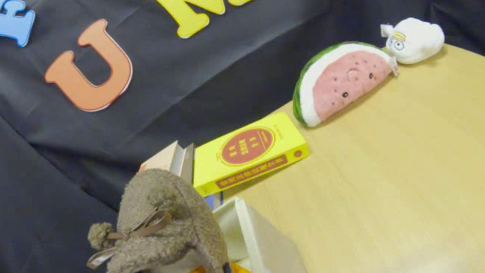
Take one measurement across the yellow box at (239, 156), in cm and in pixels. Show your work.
Actual size: about 27.5 cm
Opposite edges: (193, 176), (299, 131)
Size in pixels = sqrt((299 - 193)^2 + (176 - 131)^2) = 115 px
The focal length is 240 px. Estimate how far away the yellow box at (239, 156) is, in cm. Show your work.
Distance = focal length * actual size / size in pixels = 240 * 27.5 / 115 = 57.4 cm
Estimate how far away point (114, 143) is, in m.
0.853
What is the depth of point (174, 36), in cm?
66.8
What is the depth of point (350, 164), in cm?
43.2
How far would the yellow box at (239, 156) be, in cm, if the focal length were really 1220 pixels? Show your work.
Distance = focal length * actual size / size in pixels = 1220 * 27.5 / 115 = 291.7 cm
